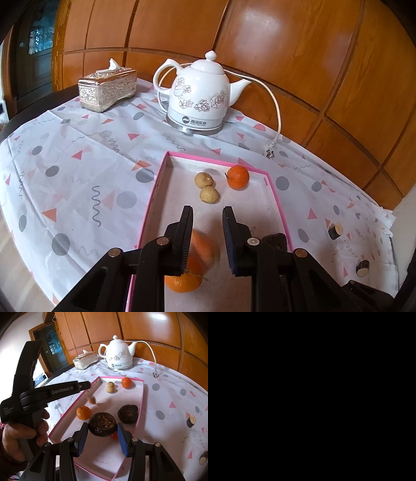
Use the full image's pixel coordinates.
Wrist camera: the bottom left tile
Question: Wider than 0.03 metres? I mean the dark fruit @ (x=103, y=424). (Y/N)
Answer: Y

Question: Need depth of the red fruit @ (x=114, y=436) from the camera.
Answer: ~0.151 metres

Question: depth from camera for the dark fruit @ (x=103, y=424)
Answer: ~0.111 metres

